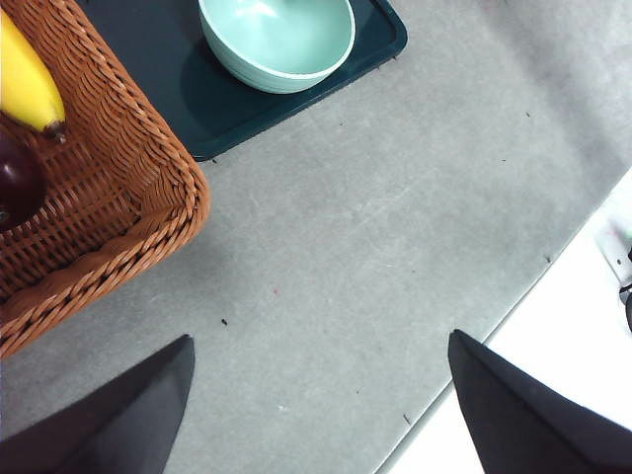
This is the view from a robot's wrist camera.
Operator: does the basket located at (110, 197) fall within 4 inches of gripper tips
(Y/N)
Robot: N
